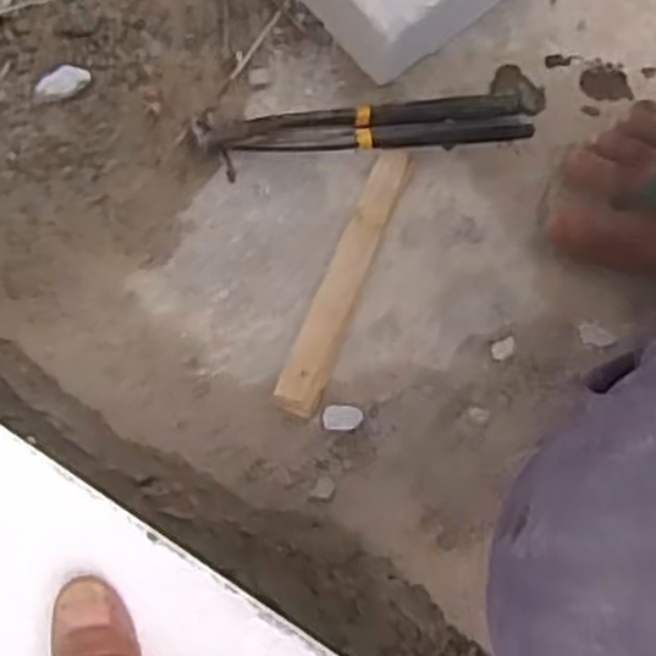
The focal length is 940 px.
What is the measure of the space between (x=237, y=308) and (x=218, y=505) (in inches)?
5.10

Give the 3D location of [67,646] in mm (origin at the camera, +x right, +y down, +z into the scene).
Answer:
(-84, 102, 299)

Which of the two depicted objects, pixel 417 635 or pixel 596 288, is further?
pixel 596 288

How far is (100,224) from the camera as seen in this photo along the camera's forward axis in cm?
59.6

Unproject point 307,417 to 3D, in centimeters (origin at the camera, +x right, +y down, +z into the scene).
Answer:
(-1.3, 5.3, 56.5)

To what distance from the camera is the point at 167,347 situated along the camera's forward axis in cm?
57.6

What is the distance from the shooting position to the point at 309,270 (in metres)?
0.591

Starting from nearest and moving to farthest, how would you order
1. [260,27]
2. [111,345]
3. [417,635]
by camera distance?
[417,635], [111,345], [260,27]

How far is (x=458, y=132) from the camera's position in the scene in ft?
2.051

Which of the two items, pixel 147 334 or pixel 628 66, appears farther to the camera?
pixel 628 66

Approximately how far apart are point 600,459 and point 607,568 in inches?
0.86

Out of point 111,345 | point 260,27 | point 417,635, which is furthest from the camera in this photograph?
point 260,27

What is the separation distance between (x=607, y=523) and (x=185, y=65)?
506 millimetres

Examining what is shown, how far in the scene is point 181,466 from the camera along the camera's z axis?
0.539 meters

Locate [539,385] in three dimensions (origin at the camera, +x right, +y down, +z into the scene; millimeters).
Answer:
(128, 35, 582)

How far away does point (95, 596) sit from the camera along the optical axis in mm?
308

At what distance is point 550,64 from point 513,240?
0.442 feet

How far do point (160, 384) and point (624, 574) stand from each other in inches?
16.22

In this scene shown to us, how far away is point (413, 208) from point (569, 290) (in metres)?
0.112

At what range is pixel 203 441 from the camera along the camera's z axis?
0.562 metres

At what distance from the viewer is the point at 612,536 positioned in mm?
194

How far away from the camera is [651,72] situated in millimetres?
654

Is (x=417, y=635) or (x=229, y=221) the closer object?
(x=417, y=635)
